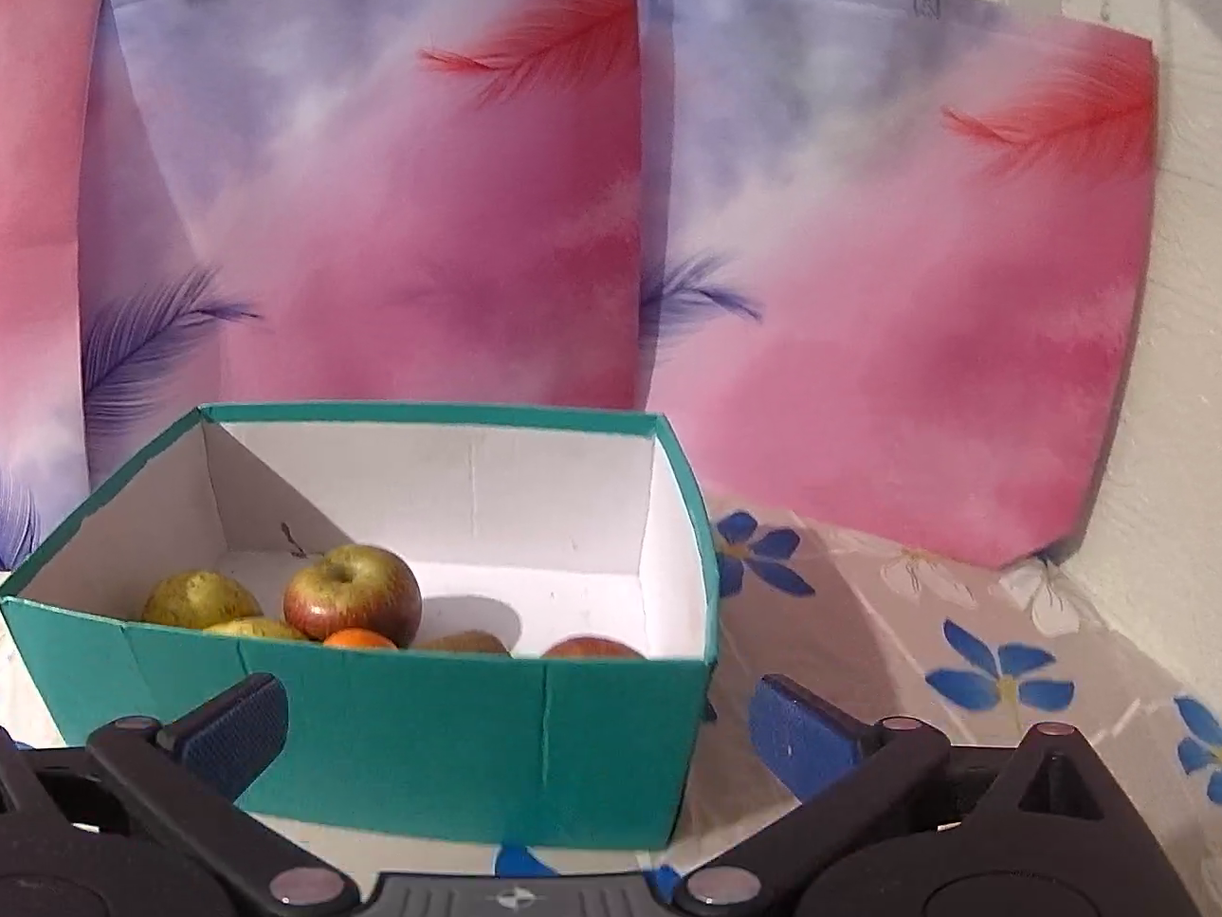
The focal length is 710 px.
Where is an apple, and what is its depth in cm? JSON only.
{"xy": [355, 587], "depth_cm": 33.0}
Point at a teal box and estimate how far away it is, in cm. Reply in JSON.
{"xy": [540, 526], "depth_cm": 42.2}
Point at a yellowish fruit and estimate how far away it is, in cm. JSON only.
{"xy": [187, 599], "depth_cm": 31.6}
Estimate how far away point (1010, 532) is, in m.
0.410
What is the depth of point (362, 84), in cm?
38.4
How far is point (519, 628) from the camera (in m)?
0.389
